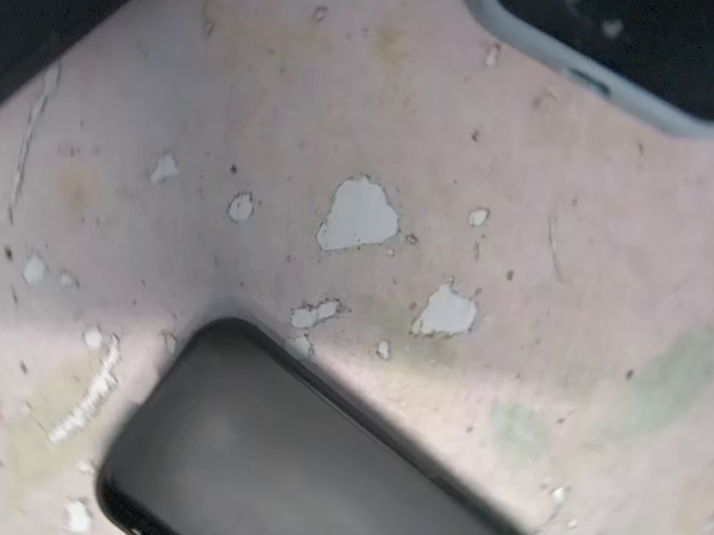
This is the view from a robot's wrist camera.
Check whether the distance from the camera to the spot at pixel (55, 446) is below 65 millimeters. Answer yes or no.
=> No
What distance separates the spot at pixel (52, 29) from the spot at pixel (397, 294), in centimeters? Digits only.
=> 11.1
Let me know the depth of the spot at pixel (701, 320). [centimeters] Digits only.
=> 16.4
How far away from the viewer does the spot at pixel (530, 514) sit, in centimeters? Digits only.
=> 16.6
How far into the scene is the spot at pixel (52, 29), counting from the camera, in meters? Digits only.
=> 0.130
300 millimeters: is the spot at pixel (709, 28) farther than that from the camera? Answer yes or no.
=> No
